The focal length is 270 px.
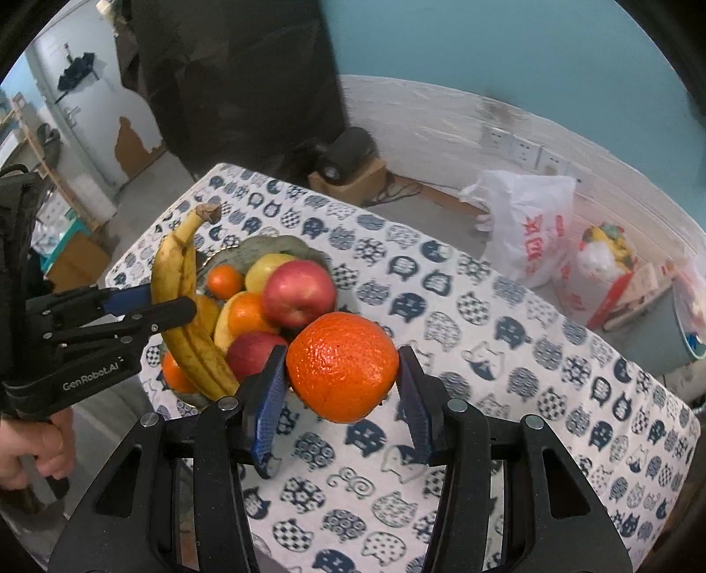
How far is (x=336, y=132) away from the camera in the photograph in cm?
87.6

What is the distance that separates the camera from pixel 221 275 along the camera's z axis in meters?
0.342

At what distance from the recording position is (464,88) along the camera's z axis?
0.521 metres

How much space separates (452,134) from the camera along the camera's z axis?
660 mm

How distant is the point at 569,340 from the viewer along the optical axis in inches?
8.75

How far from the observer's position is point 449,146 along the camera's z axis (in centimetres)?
70.0

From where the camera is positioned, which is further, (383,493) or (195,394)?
(195,394)

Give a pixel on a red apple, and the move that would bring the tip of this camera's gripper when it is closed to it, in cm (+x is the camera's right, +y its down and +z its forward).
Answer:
(300, 293), offset (-3.9, -2.9, 12.1)

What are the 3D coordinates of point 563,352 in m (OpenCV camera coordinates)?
(0.249, 0.075, 0.223)

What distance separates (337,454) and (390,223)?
0.942ft

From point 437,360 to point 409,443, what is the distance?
88 millimetres

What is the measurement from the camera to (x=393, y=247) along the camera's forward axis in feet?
1.116

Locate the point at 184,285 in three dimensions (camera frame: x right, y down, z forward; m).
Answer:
(-0.106, 0.000, 0.162)

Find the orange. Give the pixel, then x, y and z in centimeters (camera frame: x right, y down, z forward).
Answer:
(342, 366), at (0.1, 3.0, 9.6)

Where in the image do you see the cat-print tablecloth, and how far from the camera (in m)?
(486,353), 0.254 m

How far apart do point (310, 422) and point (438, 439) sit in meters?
0.207

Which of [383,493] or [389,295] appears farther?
[389,295]

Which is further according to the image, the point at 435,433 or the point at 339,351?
the point at 339,351

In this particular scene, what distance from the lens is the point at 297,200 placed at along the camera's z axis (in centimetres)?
42.6

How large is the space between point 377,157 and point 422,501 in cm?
100.4
